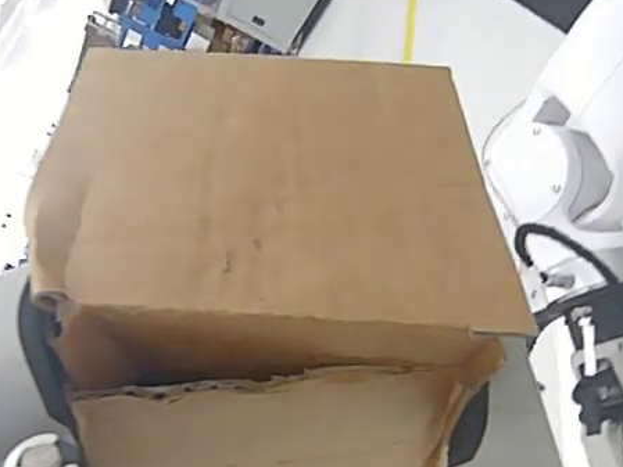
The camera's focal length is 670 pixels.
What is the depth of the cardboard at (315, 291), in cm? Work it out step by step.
True size ≈ 7.4 cm
Edges: (34, 296), (520, 289)
Size in pixels = sqrt((520 - 34)^2 + (296 - 289)^2) = 486 px
Depth = focal length * true size / size in pixels = 670 * 7.4 / 486 = 10.2 cm
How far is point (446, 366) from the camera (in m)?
0.103
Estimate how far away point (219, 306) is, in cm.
9.6
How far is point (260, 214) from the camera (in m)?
0.111
